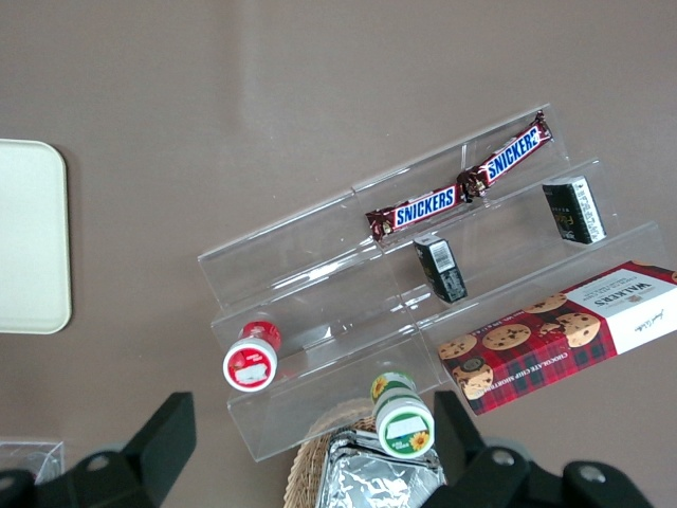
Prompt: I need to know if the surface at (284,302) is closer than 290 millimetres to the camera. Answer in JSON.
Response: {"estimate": false}

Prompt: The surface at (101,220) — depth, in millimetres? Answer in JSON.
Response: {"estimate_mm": 568}

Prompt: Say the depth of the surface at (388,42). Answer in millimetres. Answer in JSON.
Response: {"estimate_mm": 558}

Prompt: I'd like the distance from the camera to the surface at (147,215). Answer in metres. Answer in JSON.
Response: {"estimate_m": 0.569}

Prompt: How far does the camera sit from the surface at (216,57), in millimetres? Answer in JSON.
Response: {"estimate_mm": 551}

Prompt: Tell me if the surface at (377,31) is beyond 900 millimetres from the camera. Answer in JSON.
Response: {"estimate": false}

